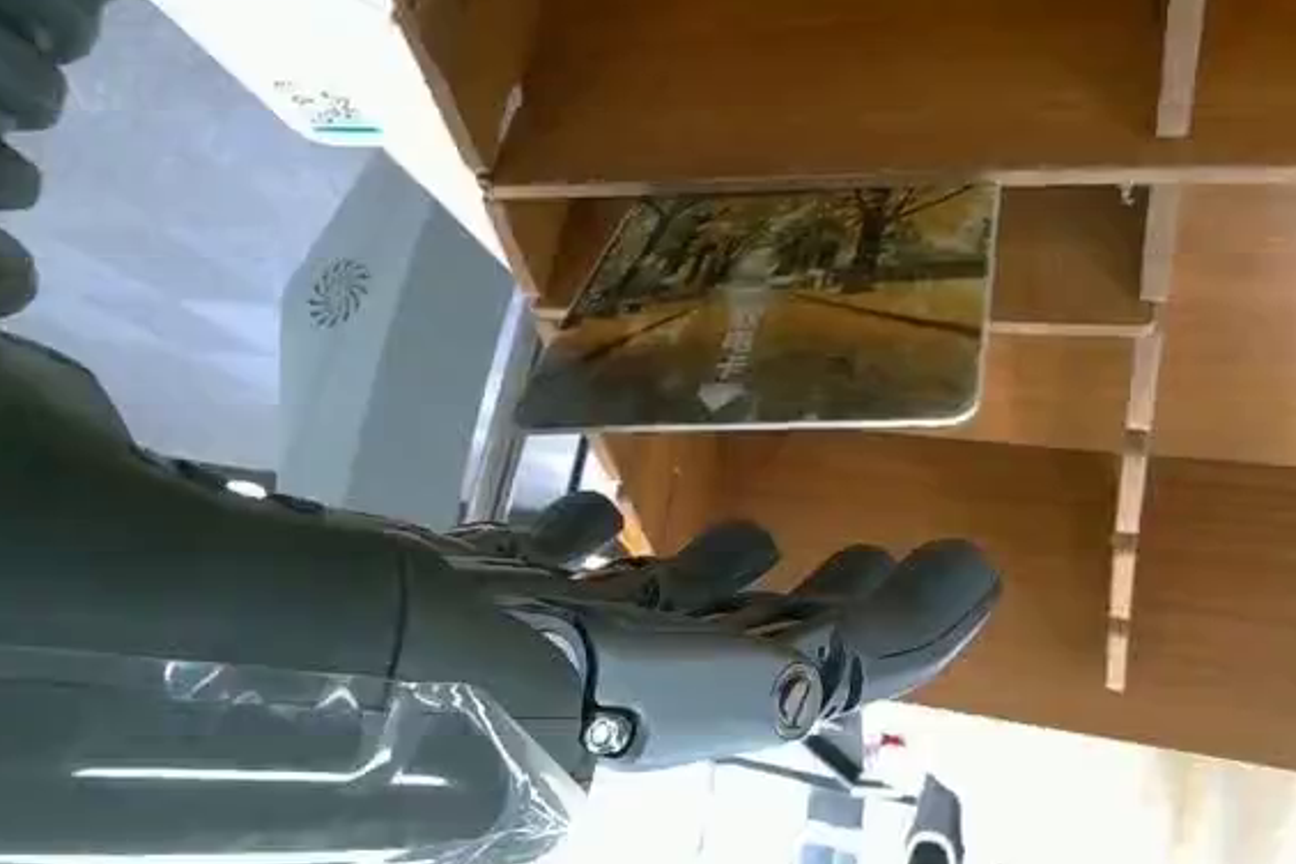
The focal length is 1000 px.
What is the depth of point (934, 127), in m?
0.115
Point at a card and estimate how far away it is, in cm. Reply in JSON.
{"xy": [780, 309], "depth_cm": 10.6}
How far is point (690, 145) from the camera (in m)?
0.125
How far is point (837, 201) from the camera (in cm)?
11.7
